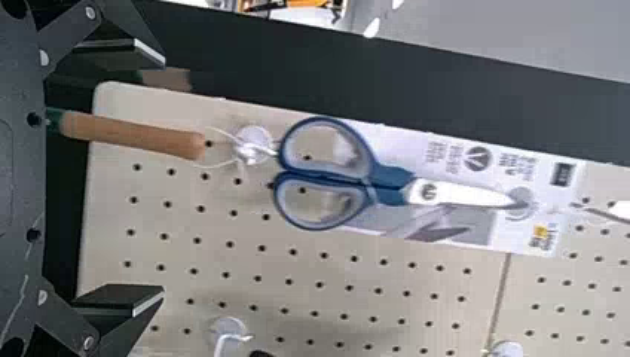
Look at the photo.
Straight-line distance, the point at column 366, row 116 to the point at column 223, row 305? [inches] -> approximately 9 inches
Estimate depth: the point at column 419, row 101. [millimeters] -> approximately 324 millimeters
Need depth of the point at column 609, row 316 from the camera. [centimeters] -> approximately 34 centimeters
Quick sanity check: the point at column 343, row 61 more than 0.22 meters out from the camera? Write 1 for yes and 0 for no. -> 1
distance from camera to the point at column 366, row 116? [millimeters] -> approximately 319 millimeters
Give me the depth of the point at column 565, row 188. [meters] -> approximately 0.22 meters
